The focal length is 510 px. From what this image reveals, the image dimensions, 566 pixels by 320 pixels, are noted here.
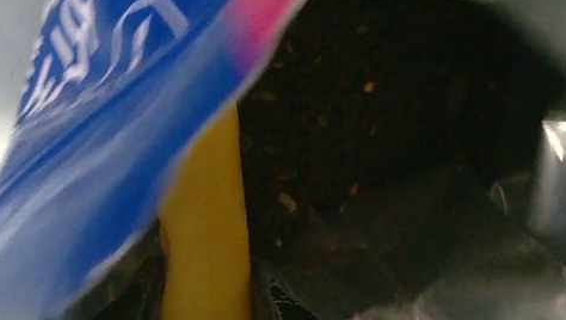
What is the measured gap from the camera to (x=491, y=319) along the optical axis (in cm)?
17.6

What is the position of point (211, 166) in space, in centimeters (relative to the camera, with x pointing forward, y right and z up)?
(13.1, -1.8, -0.2)

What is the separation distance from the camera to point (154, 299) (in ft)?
0.341

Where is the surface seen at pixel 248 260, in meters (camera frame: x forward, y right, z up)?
(0.128, -0.009, -0.026)

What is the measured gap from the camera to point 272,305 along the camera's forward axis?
103 mm

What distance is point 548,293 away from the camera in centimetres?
17.6

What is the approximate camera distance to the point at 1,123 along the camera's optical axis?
0.196 meters

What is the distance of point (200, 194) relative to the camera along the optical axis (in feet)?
0.414

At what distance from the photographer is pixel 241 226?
13.0 centimetres

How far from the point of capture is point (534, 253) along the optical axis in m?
0.180

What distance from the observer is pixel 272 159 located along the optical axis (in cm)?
24.0

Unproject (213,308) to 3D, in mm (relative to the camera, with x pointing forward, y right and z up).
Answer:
(116, -16, -34)
